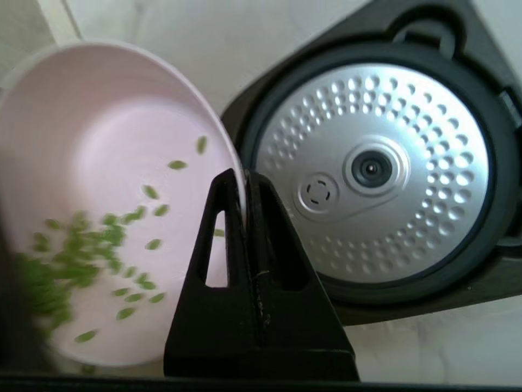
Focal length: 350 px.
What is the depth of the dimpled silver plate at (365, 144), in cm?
31.2
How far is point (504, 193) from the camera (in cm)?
27.1
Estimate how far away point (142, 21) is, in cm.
51.4
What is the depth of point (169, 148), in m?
0.169
